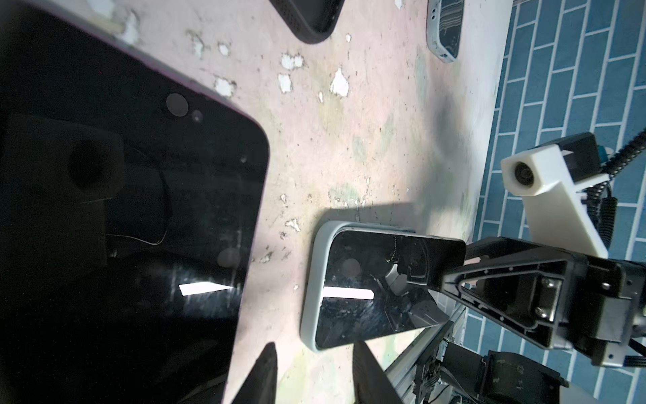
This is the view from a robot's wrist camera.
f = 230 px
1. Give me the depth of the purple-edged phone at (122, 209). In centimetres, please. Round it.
The depth is 6 cm.
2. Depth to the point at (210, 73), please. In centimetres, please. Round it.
About 8 cm.
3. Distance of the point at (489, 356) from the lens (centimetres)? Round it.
It's about 35 cm away.
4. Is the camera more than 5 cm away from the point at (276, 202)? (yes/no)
Yes.
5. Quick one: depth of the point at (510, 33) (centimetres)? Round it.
That's 58 cm.
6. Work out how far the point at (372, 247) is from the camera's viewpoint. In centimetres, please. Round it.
15 cm or so.
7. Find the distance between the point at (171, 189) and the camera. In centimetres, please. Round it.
7 cm, roughly.
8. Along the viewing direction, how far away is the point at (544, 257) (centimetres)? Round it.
Maybe 14 cm.
